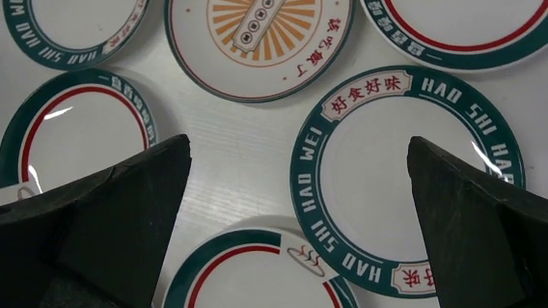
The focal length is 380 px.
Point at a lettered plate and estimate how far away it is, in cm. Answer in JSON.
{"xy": [353, 201], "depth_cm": 35.4}
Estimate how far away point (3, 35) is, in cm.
46.2
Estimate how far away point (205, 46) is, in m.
0.401
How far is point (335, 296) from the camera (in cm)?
34.4
